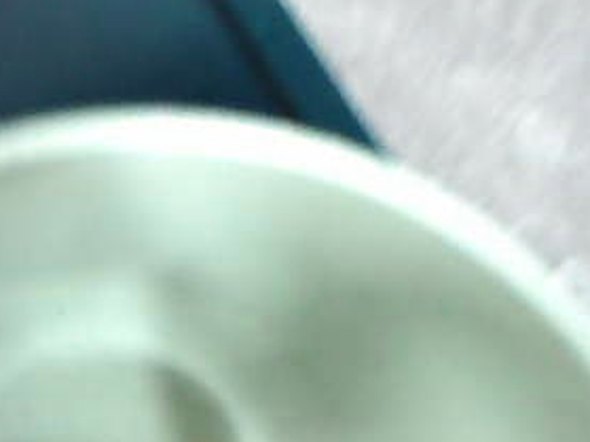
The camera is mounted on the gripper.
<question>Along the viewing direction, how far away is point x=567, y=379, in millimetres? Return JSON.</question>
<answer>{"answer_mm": 125}</answer>
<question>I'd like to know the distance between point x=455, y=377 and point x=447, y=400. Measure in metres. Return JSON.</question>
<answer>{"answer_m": 0.005}</answer>
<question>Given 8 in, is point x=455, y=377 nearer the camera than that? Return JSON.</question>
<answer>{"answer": true}</answer>
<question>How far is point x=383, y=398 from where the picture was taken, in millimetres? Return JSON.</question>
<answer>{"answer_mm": 149}</answer>
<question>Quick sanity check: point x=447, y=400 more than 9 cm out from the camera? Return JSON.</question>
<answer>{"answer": true}</answer>
